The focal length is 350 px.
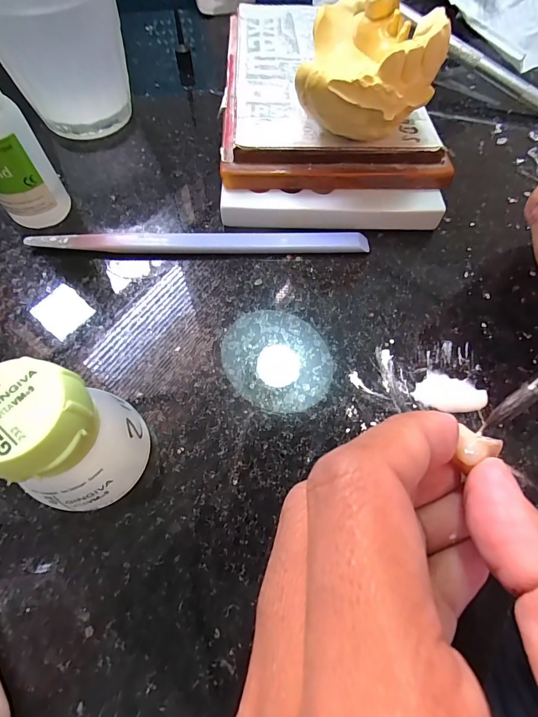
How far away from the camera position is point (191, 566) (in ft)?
0.315

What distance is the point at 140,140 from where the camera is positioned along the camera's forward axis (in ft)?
0.592

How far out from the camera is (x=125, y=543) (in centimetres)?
9.8

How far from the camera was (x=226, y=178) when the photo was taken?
14.5cm

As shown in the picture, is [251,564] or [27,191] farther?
[27,191]

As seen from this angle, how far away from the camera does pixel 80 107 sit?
0.545ft

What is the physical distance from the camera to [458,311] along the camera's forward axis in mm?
137

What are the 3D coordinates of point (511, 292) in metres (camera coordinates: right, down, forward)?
(0.098, -0.027, 0.142)

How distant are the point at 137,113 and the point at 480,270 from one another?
0.633 feet

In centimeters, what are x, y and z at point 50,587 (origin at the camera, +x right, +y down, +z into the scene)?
(-5.8, 6.1, 9.3)

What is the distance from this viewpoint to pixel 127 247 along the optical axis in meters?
0.144

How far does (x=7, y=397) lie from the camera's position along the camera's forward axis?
0.072 m

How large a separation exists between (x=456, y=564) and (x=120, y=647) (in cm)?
8.7

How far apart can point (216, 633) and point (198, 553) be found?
1.9 cm

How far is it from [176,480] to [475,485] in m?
0.080

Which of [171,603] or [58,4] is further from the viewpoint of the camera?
[58,4]

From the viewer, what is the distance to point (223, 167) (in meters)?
0.144

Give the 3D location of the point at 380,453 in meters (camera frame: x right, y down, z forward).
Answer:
(0.020, 0.017, 0.064)

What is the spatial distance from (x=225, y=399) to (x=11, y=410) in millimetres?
61

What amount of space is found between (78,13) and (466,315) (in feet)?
0.643
